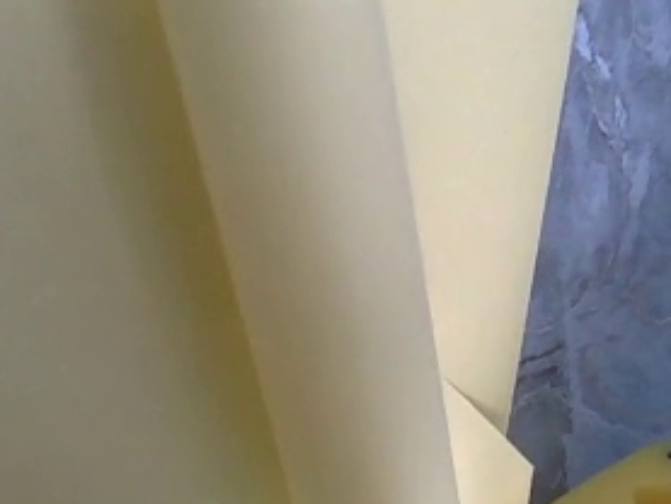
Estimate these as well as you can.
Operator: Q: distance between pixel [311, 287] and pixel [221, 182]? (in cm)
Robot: 1.5 cm
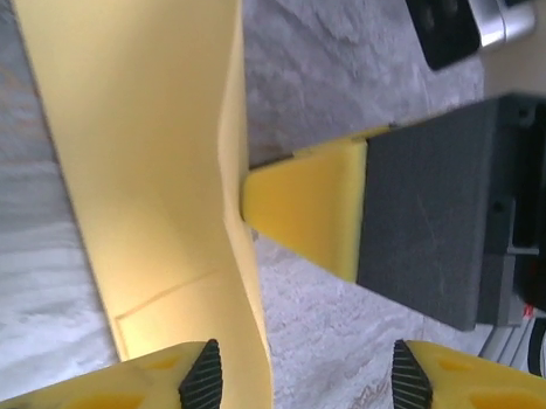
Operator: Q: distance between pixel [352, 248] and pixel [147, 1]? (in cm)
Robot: 10.1 cm
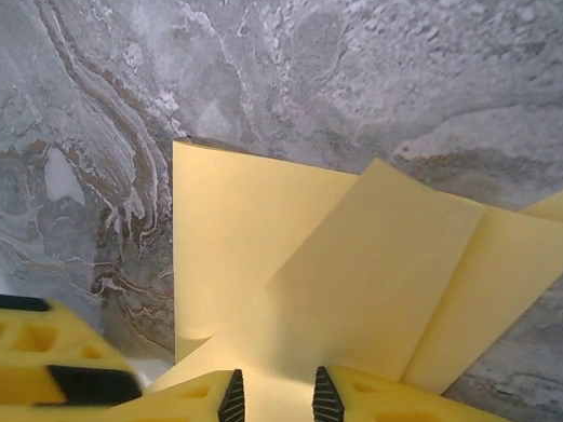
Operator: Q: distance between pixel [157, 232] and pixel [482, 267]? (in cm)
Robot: 8.0 cm
